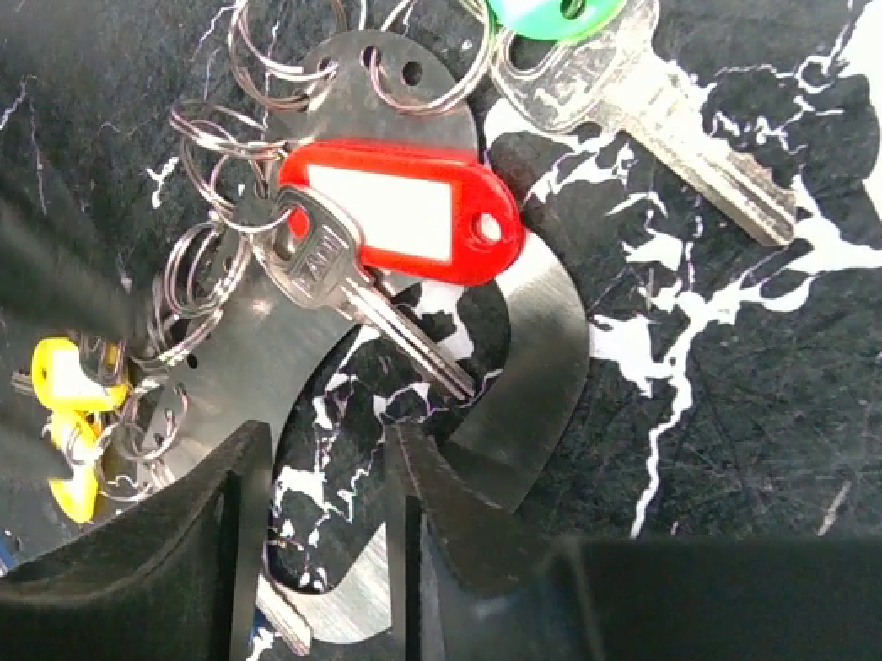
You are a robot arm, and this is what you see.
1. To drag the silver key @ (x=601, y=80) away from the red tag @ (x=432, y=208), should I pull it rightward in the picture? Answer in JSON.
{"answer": "yes"}
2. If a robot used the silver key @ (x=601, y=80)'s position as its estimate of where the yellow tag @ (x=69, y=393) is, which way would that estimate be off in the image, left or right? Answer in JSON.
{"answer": "right"}
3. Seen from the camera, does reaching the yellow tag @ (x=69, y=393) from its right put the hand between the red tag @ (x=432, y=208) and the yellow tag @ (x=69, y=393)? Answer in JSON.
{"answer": "yes"}
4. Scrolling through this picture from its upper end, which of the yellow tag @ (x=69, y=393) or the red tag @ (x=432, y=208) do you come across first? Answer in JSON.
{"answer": "the red tag"}
